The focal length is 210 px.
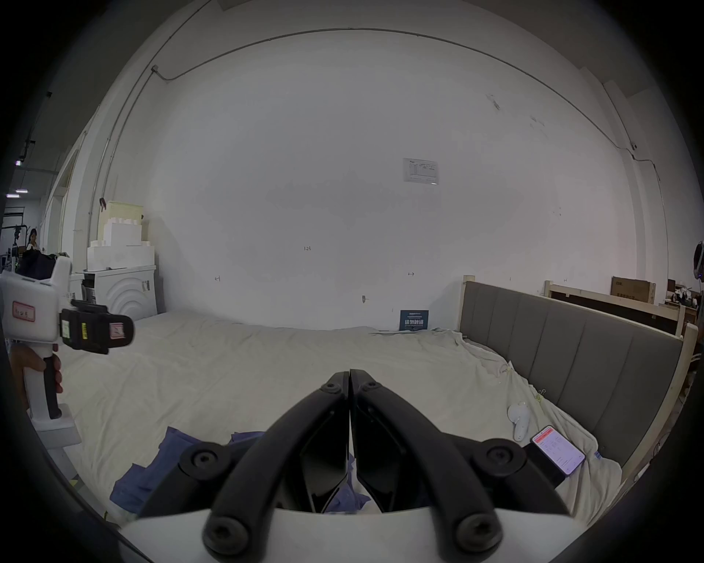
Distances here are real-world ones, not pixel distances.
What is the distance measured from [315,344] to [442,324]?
31.19 inches

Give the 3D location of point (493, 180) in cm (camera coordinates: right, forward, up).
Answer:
(96.7, 110.2, 69.8)

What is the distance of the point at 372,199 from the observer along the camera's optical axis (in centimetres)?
115.0

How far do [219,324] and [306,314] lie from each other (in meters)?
0.55

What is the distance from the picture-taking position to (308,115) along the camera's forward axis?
43.07 inches

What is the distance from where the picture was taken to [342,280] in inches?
47.37

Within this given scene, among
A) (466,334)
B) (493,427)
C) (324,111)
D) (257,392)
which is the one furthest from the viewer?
(324,111)

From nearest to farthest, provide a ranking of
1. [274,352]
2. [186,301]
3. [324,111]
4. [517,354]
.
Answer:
[517,354], [274,352], [324,111], [186,301]

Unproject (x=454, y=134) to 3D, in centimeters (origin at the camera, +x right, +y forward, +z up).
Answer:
(69.5, 107.6, 100.5)

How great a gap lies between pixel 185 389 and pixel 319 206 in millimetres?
1102

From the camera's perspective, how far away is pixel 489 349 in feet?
2.38

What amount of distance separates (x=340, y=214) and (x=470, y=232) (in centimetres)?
81.7

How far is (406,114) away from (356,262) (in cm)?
107.5

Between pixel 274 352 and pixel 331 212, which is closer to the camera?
pixel 274 352

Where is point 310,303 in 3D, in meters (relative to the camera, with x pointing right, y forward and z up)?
(-0.248, 1.220, -0.128)

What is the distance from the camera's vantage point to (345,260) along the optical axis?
3.907 ft

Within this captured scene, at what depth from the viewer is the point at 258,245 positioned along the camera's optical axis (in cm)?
119.4

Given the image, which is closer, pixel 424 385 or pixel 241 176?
pixel 424 385

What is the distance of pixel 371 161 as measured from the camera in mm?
1124

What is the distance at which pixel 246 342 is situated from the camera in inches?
34.53

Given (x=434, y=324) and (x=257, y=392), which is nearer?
(x=257, y=392)

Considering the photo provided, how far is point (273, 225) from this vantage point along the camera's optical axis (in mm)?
1179

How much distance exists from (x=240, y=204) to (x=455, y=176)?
1.40 metres
